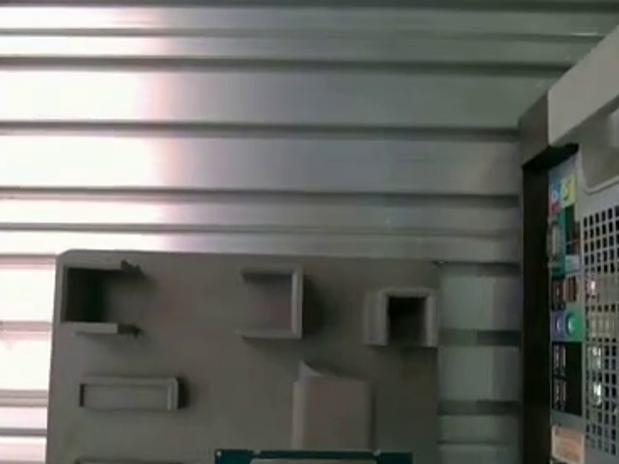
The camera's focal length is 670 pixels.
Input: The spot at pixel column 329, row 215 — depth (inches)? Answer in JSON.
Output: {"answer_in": 15.4}
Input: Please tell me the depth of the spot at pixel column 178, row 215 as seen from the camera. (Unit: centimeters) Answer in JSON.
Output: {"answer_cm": 38.8}
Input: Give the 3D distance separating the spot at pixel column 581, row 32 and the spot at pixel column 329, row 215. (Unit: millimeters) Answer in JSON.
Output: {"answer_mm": 187}
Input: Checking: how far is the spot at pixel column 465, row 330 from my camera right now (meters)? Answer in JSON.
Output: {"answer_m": 0.386}
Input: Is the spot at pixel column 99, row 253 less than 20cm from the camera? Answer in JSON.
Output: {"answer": false}
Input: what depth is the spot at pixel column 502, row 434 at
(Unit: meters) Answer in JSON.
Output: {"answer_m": 0.378}
